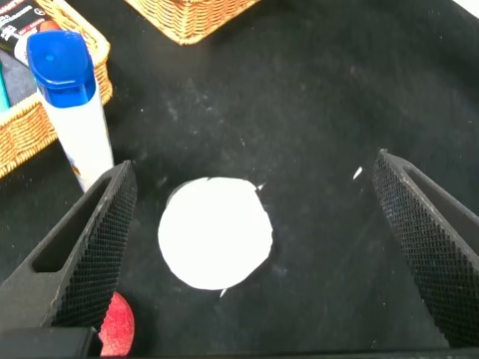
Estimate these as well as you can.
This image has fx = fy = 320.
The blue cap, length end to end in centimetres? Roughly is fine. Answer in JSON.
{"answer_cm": 4}
